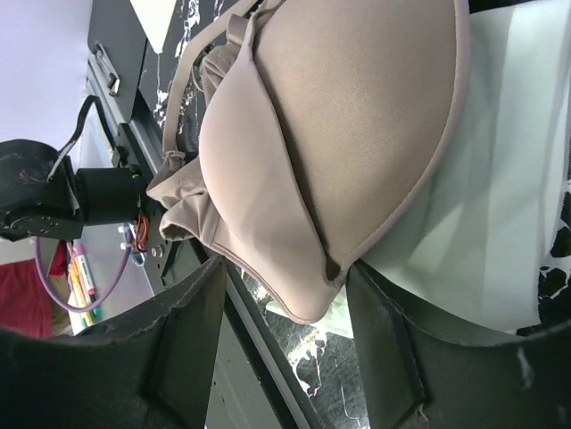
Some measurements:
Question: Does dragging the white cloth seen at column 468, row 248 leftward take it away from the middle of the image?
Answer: No.

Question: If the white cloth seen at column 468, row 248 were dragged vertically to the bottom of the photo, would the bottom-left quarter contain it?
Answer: No.

